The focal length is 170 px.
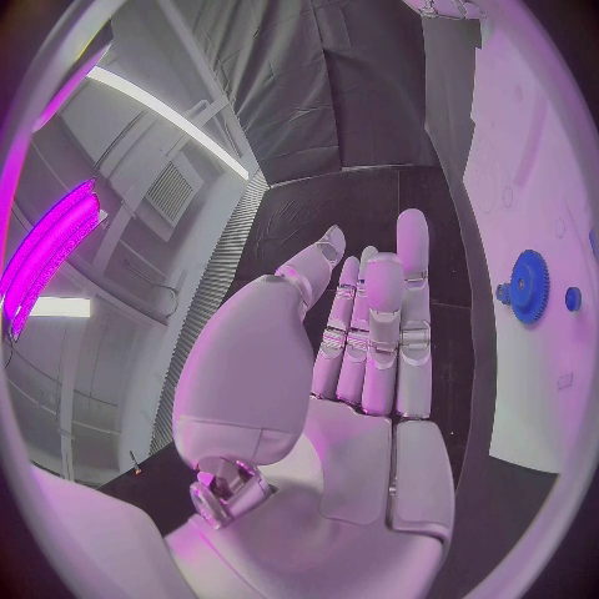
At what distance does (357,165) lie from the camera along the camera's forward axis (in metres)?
1.116

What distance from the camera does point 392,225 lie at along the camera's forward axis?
823 mm

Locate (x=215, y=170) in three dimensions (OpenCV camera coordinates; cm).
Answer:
(-125.0, -149.5, 197.3)

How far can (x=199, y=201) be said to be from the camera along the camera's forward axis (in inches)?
68.87

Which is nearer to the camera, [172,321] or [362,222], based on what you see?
[362,222]

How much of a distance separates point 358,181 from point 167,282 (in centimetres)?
189.1

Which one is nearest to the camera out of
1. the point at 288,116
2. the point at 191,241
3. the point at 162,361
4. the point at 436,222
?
the point at 436,222

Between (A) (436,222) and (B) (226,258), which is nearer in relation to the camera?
(A) (436,222)

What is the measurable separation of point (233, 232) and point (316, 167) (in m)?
0.854

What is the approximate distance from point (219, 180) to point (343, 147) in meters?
1.786

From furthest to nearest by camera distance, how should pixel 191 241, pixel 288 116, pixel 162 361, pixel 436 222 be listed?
pixel 191 241
pixel 162 361
pixel 288 116
pixel 436 222

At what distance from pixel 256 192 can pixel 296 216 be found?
731 mm

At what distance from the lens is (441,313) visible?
1.934ft

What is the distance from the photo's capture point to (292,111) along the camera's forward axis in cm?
93.1

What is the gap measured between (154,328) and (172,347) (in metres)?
0.308

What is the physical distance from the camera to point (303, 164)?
1242 millimetres

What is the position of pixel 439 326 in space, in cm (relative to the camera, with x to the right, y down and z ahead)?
(57.9, 8.7, 57.6)

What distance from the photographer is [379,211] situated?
0.889 metres

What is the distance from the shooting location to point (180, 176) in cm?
148.4

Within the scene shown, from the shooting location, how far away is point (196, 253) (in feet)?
4.949

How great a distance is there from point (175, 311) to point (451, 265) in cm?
201.6

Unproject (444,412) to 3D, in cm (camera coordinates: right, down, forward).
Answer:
(53.6, 33.7, 45.3)

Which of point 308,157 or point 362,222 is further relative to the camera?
point 308,157
